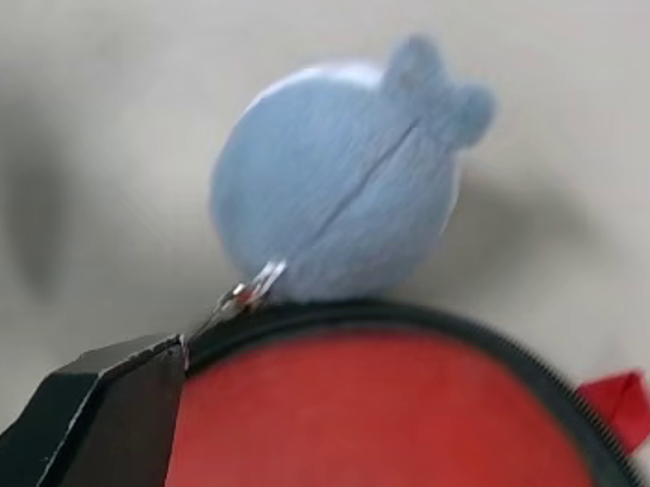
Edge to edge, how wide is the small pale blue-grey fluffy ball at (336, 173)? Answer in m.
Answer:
0.069 m.
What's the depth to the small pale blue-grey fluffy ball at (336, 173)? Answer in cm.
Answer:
20.8 cm.
